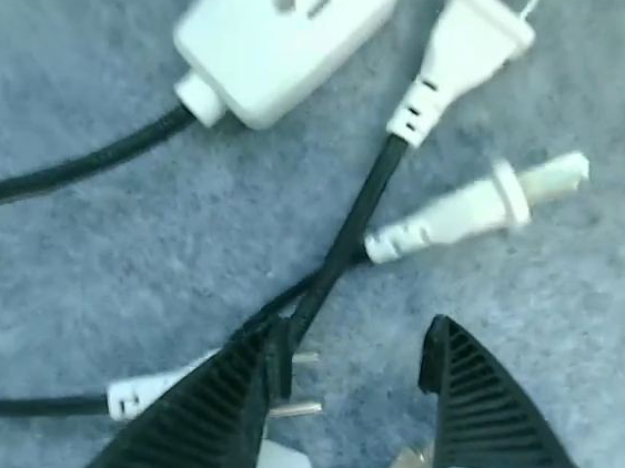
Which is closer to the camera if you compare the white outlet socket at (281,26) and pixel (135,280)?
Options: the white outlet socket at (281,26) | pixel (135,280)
the white outlet socket at (281,26)
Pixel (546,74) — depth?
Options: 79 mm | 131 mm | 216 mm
131 mm
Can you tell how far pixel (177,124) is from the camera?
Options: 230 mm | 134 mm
134 mm
